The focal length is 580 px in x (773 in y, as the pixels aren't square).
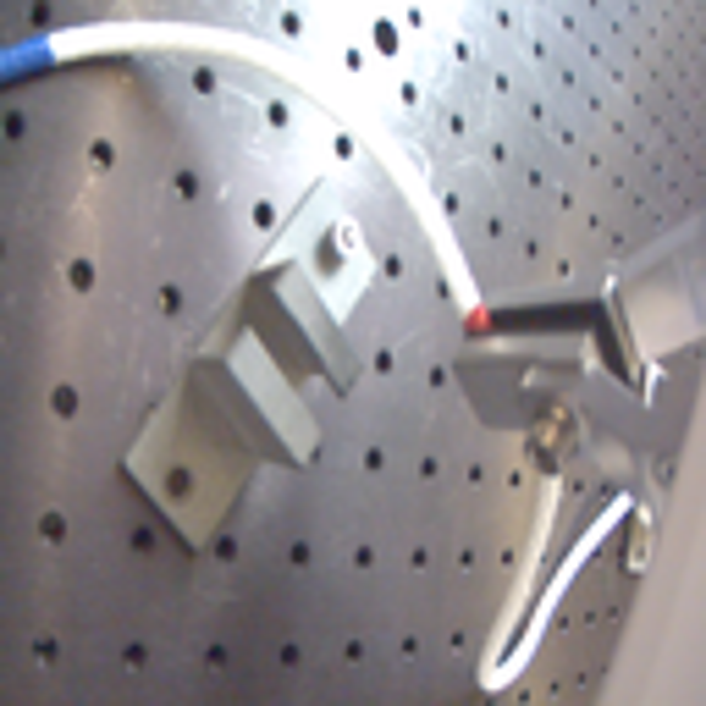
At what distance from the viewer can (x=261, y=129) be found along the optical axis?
16.4 centimetres

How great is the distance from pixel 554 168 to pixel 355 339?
12.6 cm

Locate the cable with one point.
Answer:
(306,85)

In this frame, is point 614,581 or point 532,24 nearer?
point 532,24

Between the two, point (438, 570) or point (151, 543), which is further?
point (438, 570)

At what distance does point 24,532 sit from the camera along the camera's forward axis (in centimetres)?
12.4

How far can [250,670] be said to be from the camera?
16.0 cm

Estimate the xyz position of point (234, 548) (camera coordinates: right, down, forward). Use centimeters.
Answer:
(-3.5, 4.1, 16.0)

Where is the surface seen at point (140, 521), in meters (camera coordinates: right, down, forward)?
(-0.057, 0.032, 0.143)

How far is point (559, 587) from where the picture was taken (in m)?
0.244

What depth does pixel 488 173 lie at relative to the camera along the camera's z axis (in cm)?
22.1

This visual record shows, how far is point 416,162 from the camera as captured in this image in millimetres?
199

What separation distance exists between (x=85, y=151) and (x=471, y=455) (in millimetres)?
153

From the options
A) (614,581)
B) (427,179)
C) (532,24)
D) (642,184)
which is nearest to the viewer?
(427,179)

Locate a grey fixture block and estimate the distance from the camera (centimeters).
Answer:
(261, 372), 13.4 centimeters

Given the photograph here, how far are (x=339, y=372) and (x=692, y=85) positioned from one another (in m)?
0.365

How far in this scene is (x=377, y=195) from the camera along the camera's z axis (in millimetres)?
189

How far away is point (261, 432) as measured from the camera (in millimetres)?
142

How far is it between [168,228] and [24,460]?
59mm
